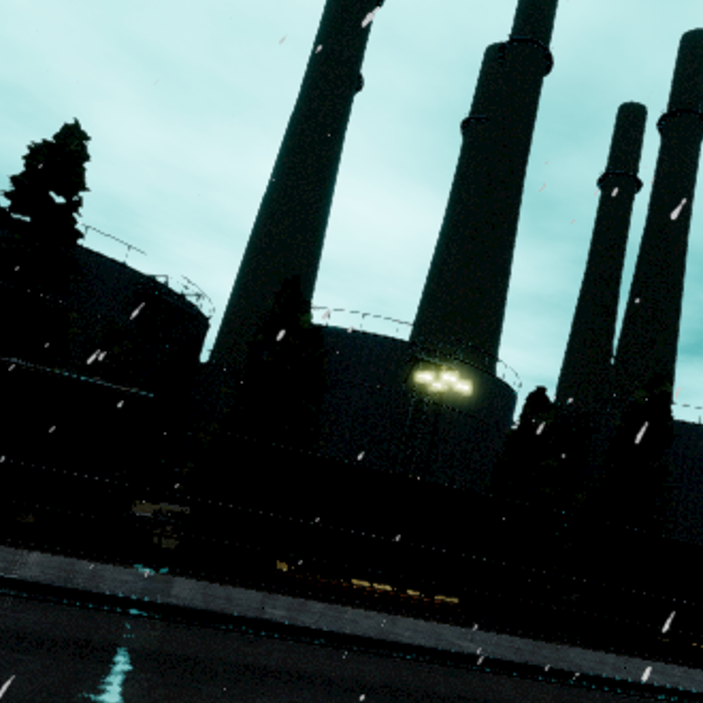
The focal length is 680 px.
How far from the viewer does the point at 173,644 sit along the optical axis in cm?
1146

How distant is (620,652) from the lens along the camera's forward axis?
2138cm

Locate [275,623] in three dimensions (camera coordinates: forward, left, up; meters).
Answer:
(13.99, 1.48, -5.75)

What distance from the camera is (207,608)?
14.2 meters

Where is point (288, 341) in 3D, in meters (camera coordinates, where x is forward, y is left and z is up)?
(36.17, 2.83, 0.05)

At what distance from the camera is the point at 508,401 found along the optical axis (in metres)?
43.6

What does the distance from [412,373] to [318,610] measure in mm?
23358

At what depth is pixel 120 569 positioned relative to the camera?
18272mm

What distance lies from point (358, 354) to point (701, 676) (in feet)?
84.5

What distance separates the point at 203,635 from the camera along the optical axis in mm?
12640

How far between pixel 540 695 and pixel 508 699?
1336 mm

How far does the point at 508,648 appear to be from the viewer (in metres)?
16.5

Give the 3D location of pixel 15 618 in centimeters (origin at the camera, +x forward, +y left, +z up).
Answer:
(1144, 516, -437)

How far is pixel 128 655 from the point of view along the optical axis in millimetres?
10204

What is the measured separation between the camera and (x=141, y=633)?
11902 mm
